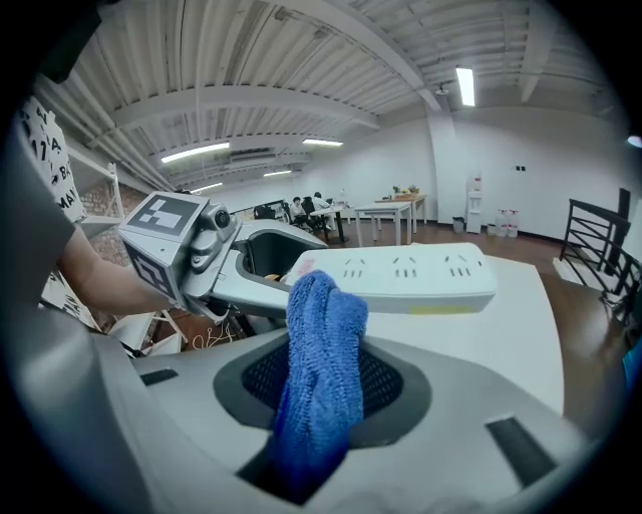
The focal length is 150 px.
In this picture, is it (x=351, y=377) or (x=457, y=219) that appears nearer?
(x=351, y=377)

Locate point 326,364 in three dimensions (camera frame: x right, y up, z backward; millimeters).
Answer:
(2, -57, -67)

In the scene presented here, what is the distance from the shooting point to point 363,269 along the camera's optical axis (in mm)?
122

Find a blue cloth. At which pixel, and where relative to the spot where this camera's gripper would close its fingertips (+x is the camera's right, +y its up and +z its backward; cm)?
[319,371], offset (0.6, -0.8, 4.0)

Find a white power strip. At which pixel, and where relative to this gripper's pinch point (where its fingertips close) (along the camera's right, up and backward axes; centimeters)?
(407, 281), offset (6.9, 3.3, 0.7)

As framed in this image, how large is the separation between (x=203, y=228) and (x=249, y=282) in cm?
7.0

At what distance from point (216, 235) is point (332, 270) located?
0.361 ft

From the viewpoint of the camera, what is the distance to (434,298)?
0.284ft

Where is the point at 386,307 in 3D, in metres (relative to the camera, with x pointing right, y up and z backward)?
(0.048, -0.040, -0.104)

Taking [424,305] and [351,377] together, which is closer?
[351,377]

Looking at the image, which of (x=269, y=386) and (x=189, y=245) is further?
(x=189, y=245)

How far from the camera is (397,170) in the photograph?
3.382 metres

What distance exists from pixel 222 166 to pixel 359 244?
14.286 feet

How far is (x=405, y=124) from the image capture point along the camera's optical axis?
8.936ft

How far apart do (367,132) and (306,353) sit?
5.005 m

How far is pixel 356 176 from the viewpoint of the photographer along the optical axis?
428.3 centimetres

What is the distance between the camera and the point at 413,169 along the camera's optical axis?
3.091 m

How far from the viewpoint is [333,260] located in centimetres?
14.3

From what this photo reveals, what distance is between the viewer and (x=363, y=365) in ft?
0.236
